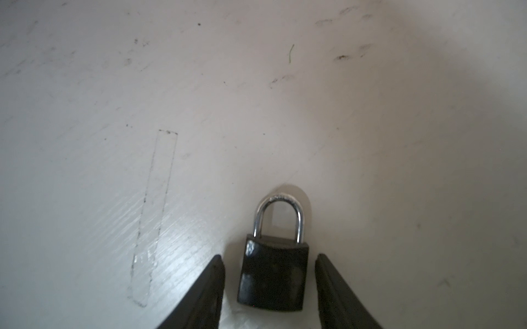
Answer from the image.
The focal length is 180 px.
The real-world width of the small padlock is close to 3.1 cm.
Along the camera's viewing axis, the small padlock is 8.7 cm out.
